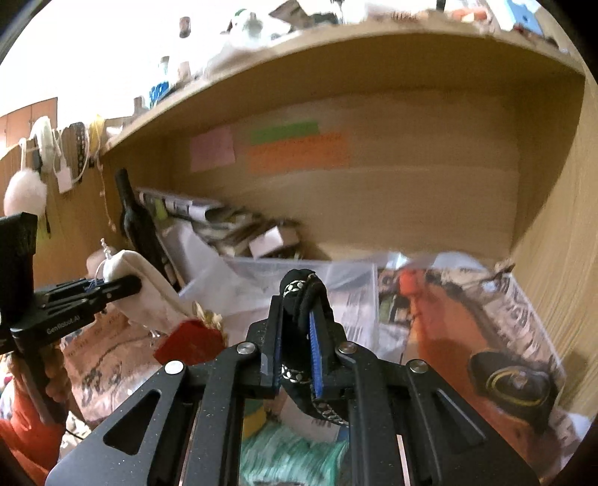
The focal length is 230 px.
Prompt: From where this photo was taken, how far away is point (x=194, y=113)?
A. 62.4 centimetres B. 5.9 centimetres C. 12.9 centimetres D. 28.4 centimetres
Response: D

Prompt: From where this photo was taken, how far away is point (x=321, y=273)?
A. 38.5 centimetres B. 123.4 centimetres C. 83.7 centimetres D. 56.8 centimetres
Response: A

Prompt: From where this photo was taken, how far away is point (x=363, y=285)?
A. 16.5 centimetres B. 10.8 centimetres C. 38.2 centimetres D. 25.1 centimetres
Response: C

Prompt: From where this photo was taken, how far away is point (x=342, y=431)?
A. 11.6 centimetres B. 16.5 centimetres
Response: B

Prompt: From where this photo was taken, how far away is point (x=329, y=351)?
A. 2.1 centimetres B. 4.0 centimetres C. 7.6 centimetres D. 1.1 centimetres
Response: C

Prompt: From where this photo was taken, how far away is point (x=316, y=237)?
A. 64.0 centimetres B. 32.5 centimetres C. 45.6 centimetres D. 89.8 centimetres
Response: C

